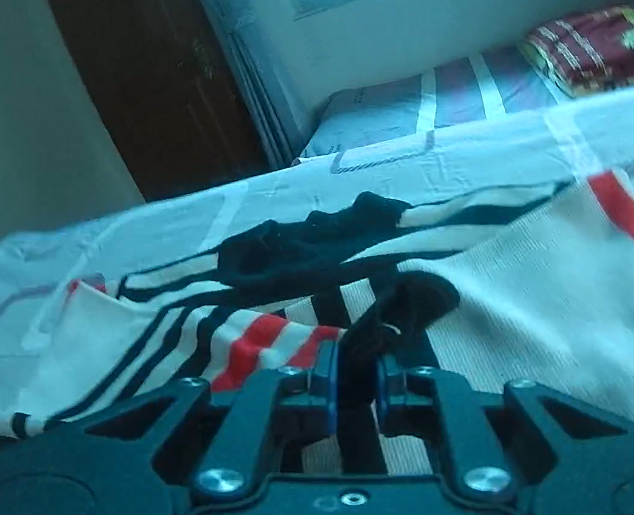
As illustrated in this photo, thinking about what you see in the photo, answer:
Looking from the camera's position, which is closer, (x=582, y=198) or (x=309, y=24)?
(x=582, y=198)

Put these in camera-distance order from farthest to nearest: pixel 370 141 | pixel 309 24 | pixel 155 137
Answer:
pixel 155 137 > pixel 309 24 > pixel 370 141

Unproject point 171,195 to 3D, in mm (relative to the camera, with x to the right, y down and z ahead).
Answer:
(-792, -333, 2347)

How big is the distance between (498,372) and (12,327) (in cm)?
54.8

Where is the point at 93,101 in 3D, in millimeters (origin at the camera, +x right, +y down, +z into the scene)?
(-1239, -833, 2146)

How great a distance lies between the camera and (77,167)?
2.089 metres

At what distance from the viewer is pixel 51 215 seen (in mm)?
1927

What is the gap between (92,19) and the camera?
1851 mm

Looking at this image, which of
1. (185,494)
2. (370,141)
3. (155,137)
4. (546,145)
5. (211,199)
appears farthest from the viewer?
(155,137)

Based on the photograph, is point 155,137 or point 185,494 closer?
point 185,494

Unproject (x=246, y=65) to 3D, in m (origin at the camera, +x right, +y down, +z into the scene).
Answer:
(-0.305, -0.791, 1.741)

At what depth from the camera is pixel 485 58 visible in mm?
1534

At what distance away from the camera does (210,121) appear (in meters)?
2.049

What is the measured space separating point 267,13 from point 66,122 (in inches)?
47.43

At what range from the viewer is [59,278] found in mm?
529

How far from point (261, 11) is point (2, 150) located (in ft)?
4.419

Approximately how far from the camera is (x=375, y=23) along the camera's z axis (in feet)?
5.356

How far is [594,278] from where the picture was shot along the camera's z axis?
20.1 cm

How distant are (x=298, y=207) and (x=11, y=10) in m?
2.328

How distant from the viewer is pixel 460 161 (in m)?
0.373

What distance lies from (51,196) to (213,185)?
2.771 feet

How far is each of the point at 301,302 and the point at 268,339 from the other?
0.033 m

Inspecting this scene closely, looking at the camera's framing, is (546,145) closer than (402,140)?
Yes
